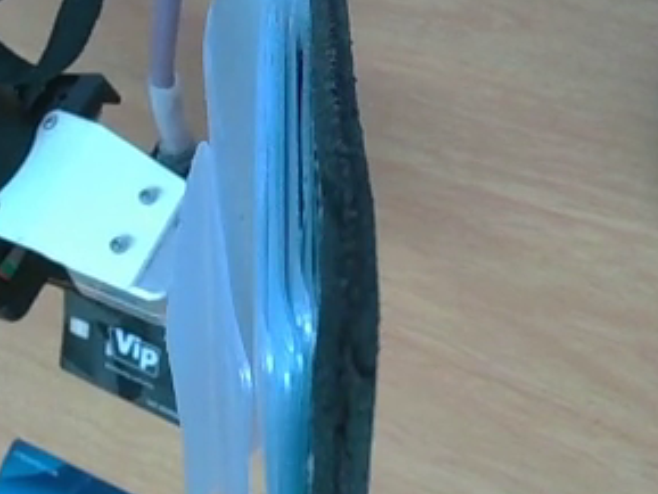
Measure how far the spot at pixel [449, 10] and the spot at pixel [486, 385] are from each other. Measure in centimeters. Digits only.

19.4

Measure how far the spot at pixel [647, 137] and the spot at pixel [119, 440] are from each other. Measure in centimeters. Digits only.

28.1

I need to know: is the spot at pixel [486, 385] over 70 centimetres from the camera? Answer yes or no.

No.

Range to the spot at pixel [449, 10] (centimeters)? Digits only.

45.8

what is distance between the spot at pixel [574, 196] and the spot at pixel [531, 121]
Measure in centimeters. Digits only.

4.3

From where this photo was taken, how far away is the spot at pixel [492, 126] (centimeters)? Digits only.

42.9

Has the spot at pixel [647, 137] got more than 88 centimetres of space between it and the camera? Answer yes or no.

No.

